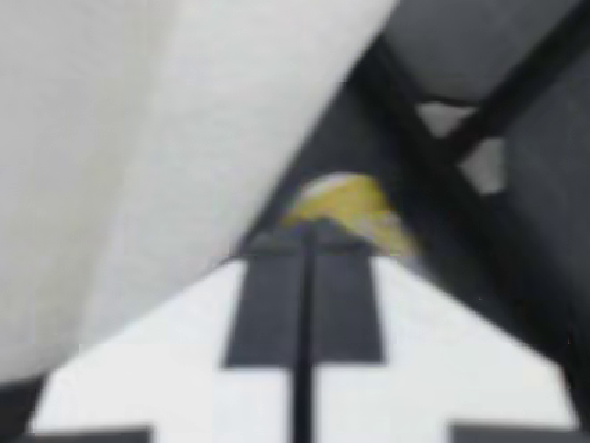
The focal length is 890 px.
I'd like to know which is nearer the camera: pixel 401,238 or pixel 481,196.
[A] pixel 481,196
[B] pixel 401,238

B

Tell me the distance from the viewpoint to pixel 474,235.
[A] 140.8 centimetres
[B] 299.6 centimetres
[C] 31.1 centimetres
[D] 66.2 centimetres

D

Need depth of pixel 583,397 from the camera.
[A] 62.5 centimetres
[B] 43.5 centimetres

A

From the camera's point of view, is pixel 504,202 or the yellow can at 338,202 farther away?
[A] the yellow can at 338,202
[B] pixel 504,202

B

